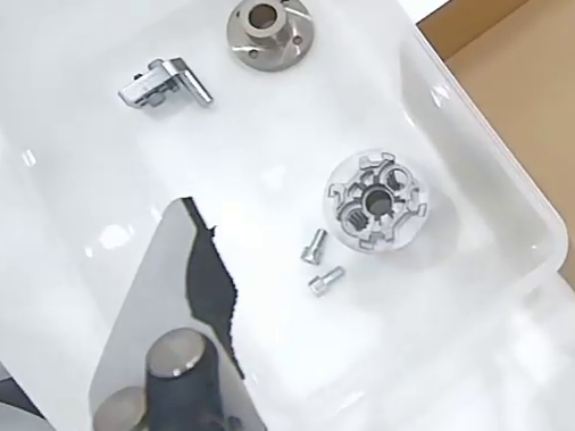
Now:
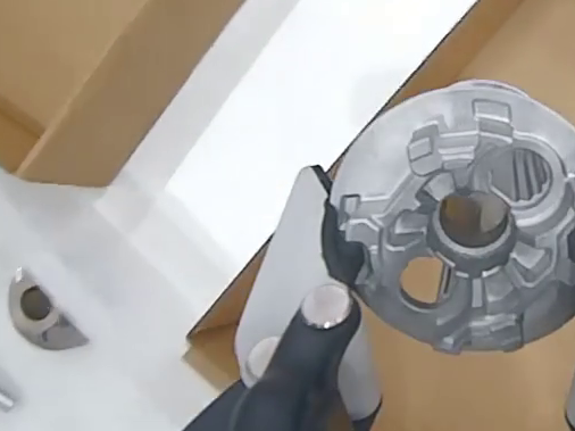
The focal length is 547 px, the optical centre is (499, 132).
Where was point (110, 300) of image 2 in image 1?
[312, 41]
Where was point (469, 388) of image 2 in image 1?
out of view
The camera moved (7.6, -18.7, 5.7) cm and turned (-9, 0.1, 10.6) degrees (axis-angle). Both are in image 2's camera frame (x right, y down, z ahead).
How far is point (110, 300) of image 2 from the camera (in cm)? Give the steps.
Match in image 1: (312, 41)
Lens distortion: too large to triangulate
Depth by eye ≈ 29.9 cm
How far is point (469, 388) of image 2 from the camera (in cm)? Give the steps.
Match in image 1: out of view, so can't triangulate
Depth by eye ≈ 30.9 cm
